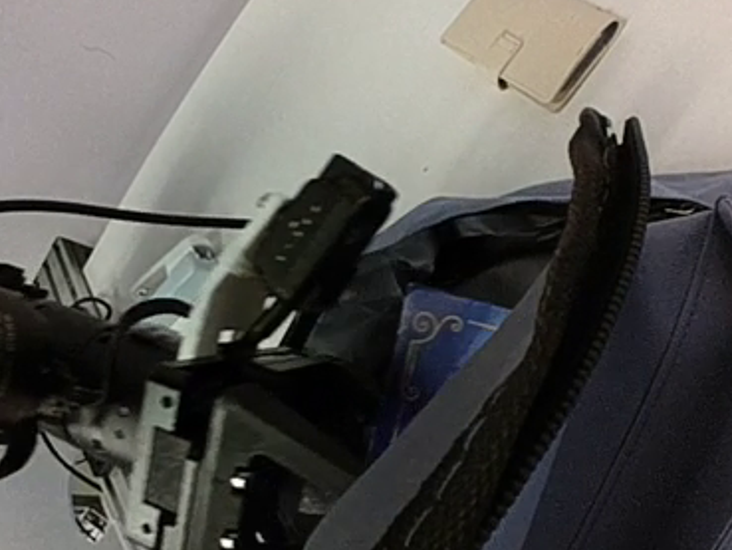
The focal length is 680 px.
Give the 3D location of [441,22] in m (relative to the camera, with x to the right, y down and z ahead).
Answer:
(0.058, -0.193, 0.498)

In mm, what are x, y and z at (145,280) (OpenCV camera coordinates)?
(-203, 5, 610)

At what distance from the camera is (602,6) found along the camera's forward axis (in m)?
0.413

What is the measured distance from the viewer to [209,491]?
0.195 meters

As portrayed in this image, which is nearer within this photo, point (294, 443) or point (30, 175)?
point (294, 443)

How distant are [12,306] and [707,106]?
365 millimetres

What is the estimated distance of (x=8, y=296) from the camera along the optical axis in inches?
8.85

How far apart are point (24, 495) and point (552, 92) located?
2.336 feet

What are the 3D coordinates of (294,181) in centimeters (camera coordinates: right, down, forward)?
(-5.8, -7.7, 55.5)

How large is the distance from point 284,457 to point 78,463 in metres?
0.551

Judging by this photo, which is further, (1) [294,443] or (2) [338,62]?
(2) [338,62]

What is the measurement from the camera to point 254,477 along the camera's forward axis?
20.0cm

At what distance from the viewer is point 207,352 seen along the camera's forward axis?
0.741 ft

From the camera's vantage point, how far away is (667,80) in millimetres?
373

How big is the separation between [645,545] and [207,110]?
1.882 feet

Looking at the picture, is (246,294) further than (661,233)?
No

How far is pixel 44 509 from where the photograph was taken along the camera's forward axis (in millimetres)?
680

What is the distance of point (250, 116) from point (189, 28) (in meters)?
0.152

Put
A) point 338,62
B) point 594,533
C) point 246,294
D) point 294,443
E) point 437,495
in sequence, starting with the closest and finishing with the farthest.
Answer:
point 437,495
point 294,443
point 246,294
point 594,533
point 338,62

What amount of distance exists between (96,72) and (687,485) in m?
0.648

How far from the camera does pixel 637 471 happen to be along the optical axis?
0.268m

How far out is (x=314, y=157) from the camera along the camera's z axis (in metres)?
0.548

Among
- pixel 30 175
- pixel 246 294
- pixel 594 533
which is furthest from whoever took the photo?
pixel 30 175
